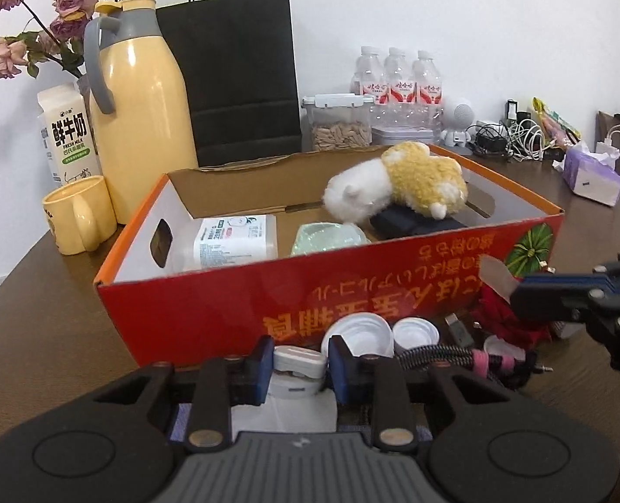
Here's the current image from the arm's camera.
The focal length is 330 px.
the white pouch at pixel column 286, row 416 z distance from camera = 14.3 cm
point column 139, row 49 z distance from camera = 30.6 cm
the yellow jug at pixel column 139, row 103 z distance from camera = 32.6 cm
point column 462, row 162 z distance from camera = 32.4 cm
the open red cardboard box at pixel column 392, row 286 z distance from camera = 18.5 cm
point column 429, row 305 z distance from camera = 20.3 cm
